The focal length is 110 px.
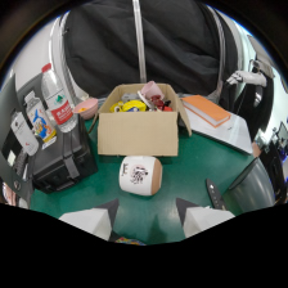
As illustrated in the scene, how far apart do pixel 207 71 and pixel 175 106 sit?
42.0 centimetres

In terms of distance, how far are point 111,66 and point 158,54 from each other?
27.5 cm

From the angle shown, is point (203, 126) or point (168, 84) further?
point (168, 84)

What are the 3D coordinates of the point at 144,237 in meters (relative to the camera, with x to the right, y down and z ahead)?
(0.001, 0.218, 0.197)

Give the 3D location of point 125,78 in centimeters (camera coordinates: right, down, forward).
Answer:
(-11.0, -38.6, 57.2)

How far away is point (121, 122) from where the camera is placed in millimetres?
321

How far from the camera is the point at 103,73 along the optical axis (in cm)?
54.0

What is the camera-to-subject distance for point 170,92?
43.4 centimetres

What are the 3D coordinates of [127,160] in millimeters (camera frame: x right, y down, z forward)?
(-35, 33, 243)

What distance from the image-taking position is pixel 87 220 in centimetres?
6.7

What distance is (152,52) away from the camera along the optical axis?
1.390 ft

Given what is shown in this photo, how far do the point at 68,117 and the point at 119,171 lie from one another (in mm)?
219

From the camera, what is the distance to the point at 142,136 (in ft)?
1.02

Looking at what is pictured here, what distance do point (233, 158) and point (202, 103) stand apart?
0.31 m

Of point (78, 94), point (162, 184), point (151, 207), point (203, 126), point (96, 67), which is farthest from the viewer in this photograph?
point (78, 94)

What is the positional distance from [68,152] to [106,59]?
561mm

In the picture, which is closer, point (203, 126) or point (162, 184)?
point (162, 184)

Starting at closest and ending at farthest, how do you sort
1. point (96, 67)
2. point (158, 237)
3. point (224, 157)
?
1. point (158, 237)
2. point (224, 157)
3. point (96, 67)

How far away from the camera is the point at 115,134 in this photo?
322mm

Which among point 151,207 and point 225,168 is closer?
point 151,207

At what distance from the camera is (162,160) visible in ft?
1.13

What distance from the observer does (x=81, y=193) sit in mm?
278

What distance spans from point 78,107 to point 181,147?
60.5cm
